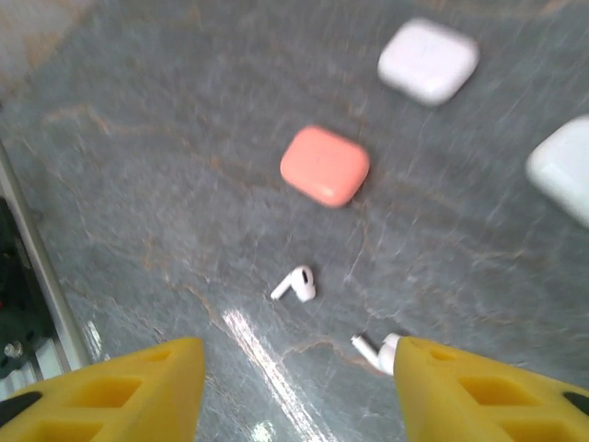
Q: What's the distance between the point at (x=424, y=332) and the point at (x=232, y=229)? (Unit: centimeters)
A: 15.3
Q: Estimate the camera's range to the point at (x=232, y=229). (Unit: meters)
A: 0.277
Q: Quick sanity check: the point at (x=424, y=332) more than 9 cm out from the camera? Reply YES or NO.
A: YES
